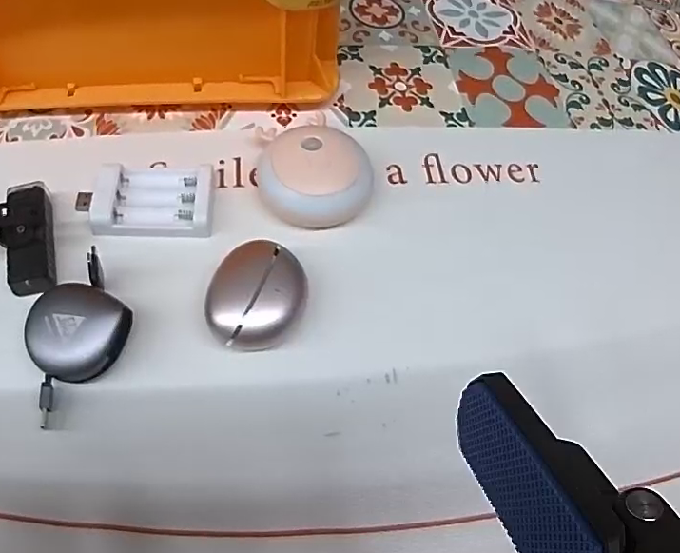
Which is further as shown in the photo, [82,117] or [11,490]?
[82,117]

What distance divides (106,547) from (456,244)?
266 mm

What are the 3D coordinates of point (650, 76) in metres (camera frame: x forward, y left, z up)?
(0.483, -0.306, 0.175)

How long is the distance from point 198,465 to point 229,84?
0.258 metres

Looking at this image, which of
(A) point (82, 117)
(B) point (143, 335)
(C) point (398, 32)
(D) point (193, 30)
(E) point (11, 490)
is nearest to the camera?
(E) point (11, 490)

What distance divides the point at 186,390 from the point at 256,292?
65 mm

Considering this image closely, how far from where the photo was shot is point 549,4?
0.520 m

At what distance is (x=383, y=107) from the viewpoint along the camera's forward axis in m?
0.419

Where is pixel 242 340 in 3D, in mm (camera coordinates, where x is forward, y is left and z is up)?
(301, 50, -33)

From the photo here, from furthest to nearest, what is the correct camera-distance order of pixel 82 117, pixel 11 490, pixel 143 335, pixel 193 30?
pixel 82 117 → pixel 193 30 → pixel 143 335 → pixel 11 490

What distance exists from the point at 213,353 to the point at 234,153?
0.143 m

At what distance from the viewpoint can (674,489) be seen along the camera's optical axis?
298 millimetres

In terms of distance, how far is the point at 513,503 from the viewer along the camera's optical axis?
0.097m

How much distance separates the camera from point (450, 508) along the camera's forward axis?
0.940 feet

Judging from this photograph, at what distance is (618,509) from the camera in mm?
79

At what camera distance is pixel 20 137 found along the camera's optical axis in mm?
373

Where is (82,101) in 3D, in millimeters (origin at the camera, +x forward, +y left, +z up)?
(372, 180, 123)

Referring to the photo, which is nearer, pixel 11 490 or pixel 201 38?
pixel 11 490

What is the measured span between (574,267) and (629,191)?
9.5cm

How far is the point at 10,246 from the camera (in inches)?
11.81

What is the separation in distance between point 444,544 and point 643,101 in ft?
1.319

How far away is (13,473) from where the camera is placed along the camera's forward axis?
0.865 ft

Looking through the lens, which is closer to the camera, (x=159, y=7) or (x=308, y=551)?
(x=308, y=551)
